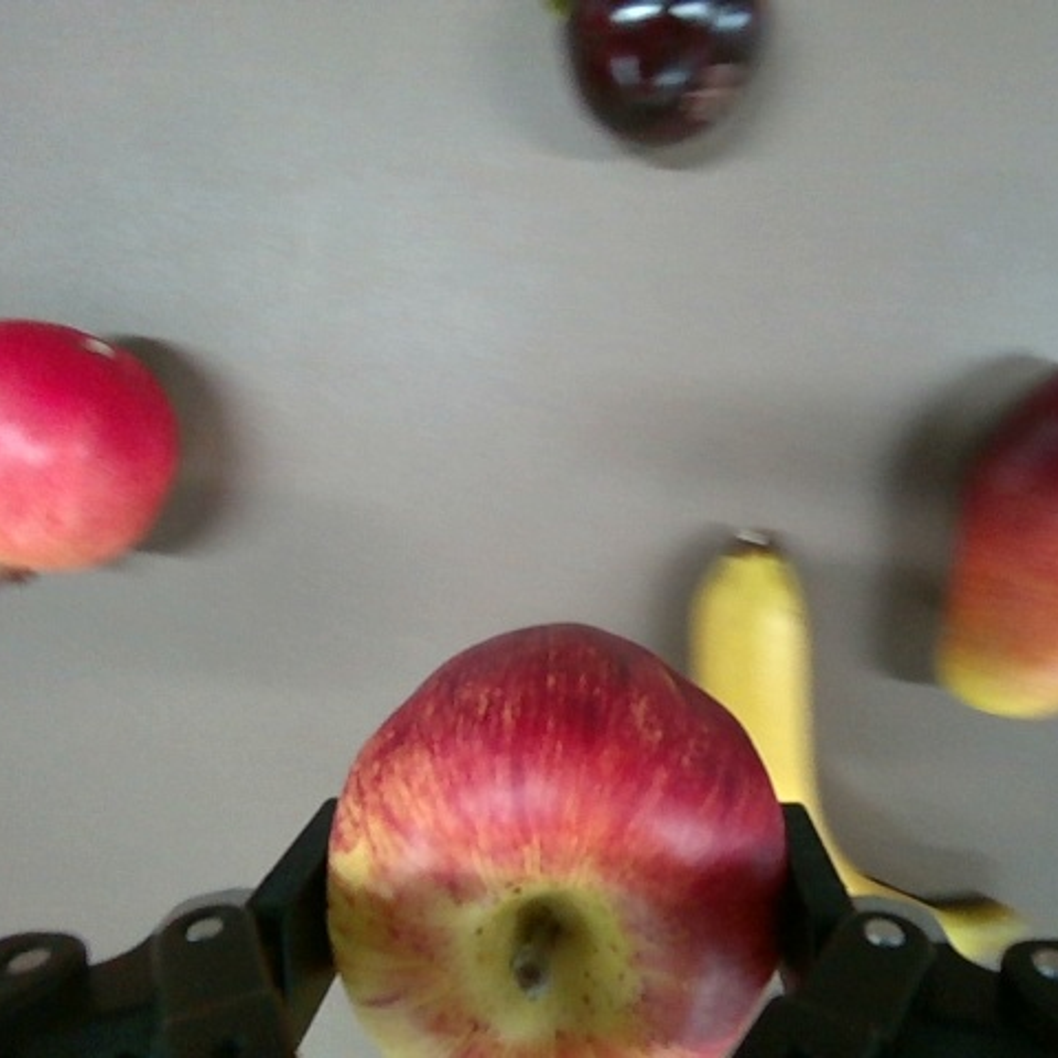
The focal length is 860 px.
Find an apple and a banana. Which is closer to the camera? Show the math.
Apple: pixel (558, 858), depth ~ 11.4 cm
Banana: pixel (750, 622), depth ~ 28.4 cm
Compare the depths: 11.4 < 28.4
Answer: apple
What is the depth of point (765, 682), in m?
0.286
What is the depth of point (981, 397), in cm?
30.0
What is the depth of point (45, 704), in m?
0.335
